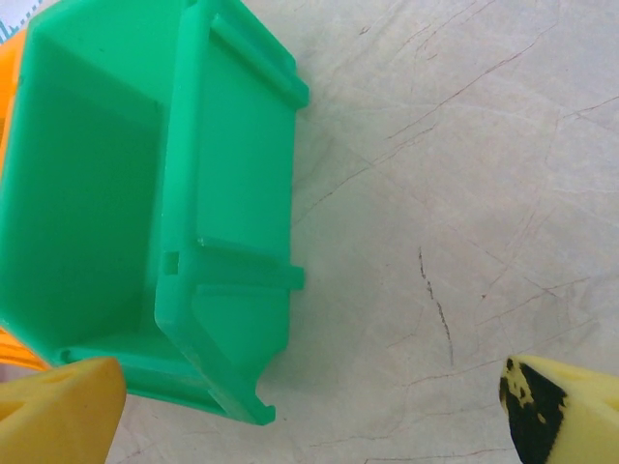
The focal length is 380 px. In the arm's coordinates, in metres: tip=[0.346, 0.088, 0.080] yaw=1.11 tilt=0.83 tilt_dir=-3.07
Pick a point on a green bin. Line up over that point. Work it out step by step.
Green bin: pixel (147, 174)
Where the gripper would land: (394, 355)
Error right in the picture ≈ -0.143 m
Error up in the picture ≈ 0.101 m
Picture right, in the arm's axes = (cos(yaw), sin(yaw)) = (cos(1.11), sin(1.11)) = (0.445, 0.896)
Picture up, in the arm's axes = (-sin(yaw), cos(yaw)) = (-0.896, 0.445)
Move = error right · picture right + error up · picture up = -0.143 · (0.445, 0.896) + 0.101 · (-0.896, 0.445) = (-0.154, -0.083) m
New position = tip + move = (0.346, 0.088) + (-0.154, -0.083) = (0.192, 0.005) m
Length of the move = √((-0.154)² + (-0.083)²) = 0.175 m
Lined up before moving (within 0.02 m)? 0.175 ≥ 0.02, so no
